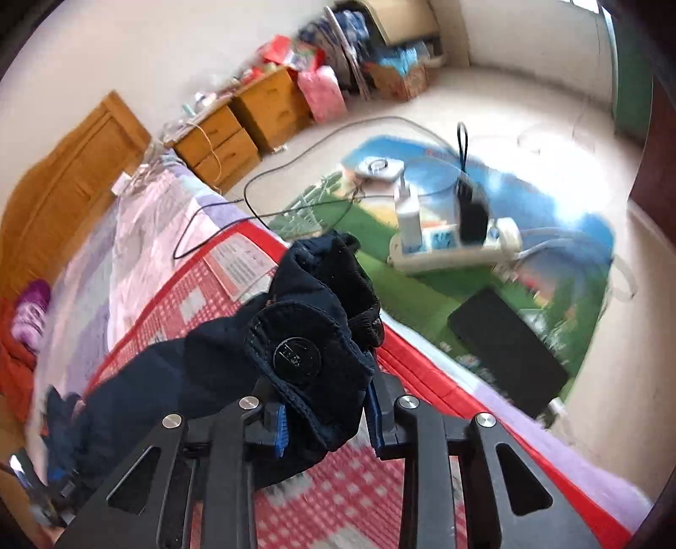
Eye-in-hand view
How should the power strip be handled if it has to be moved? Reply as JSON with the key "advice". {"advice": "Switch off the supply and unplug the cables first, then lift it by its casing without pulling on the cords."}
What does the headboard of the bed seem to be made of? Wood
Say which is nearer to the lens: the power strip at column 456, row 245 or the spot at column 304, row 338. the spot at column 304, row 338
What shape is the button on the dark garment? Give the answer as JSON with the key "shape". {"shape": "round"}
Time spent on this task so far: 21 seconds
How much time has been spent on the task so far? 21 seconds
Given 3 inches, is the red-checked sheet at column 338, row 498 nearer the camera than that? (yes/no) no
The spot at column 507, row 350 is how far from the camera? around 7.6 inches
